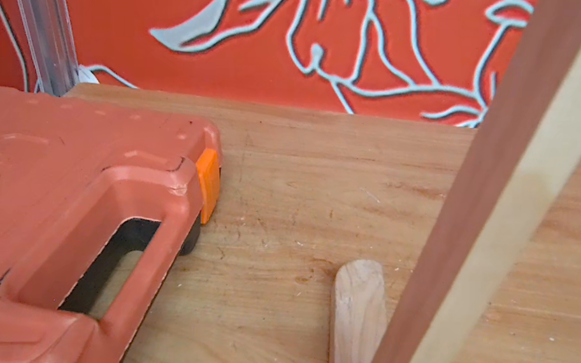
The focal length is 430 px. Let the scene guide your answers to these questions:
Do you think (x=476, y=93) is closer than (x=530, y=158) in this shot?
No

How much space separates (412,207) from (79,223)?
24.5 cm

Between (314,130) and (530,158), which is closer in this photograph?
(530,158)

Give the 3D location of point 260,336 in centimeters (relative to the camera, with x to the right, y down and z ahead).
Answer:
(-1.7, 8.1, 22.8)

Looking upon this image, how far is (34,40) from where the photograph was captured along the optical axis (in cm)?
44.8

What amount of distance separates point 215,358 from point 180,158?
113 millimetres

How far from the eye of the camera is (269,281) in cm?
26.5

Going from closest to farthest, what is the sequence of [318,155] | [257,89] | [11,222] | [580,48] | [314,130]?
[580,48], [11,222], [318,155], [314,130], [257,89]

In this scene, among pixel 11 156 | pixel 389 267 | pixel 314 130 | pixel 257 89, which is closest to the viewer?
pixel 11 156

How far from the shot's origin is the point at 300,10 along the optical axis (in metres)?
0.45

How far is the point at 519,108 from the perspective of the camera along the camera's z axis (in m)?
0.10

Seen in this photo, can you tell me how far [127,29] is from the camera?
1.535ft

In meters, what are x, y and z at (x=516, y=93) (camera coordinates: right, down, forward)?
(0.050, -0.018, 0.103)

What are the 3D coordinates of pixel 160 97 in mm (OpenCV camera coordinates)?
(-145, -85, 482)

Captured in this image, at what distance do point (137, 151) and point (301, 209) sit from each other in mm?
130

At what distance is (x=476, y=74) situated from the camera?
486 millimetres

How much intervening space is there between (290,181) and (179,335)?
6.81 inches

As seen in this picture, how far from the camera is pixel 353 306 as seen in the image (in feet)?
0.78

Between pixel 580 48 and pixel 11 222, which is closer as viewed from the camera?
pixel 580 48

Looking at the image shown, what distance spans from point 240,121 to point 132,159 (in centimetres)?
20.6

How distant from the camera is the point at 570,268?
0.30m

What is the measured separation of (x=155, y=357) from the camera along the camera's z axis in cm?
20.9

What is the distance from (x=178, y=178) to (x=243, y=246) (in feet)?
0.23
